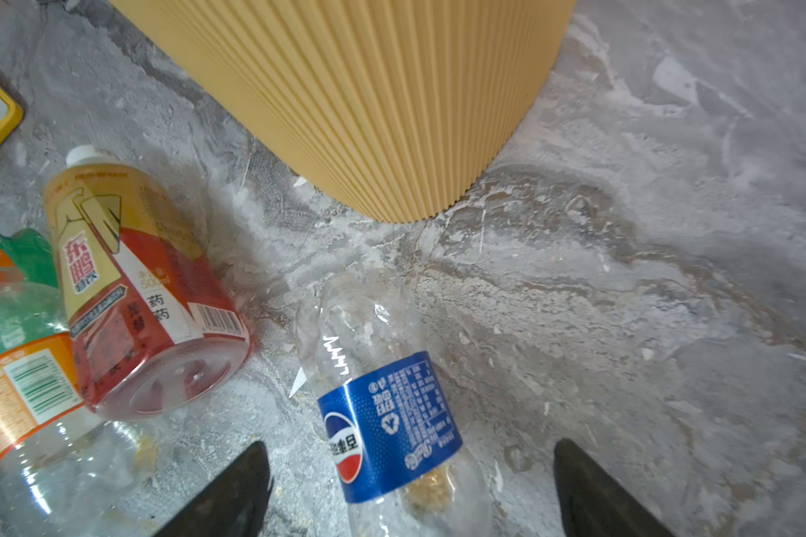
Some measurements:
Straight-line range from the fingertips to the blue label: 3.3cm.
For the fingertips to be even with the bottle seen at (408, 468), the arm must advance 1.6cm.
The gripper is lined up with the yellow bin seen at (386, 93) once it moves 0.6cm left and 9.1cm up.
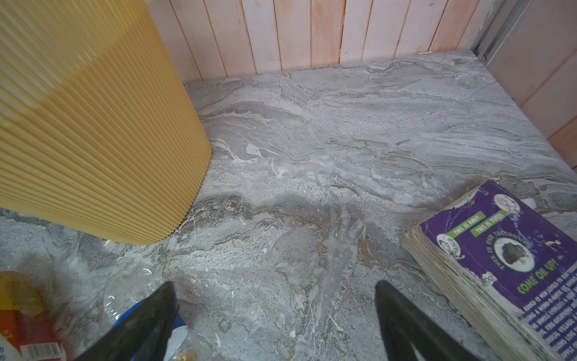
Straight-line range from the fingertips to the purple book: 25.8cm.
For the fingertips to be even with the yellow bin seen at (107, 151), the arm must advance 10.9cm.
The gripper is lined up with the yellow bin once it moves 14.5cm left and 2.6cm up.
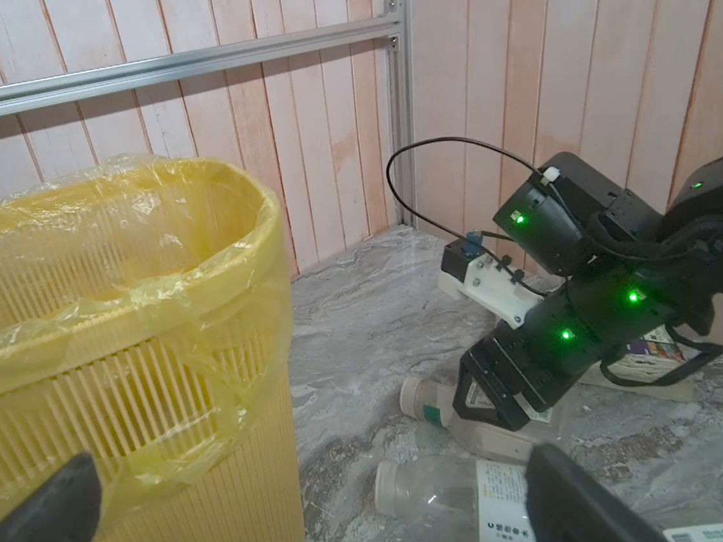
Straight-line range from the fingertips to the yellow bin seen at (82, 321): 14.7cm.
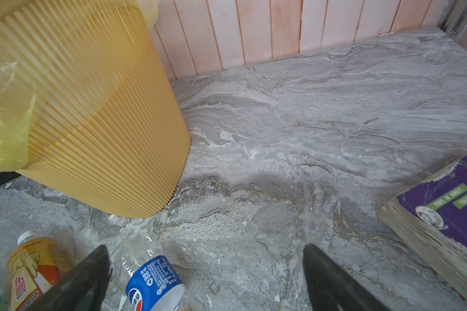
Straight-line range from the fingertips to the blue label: 16.6cm.
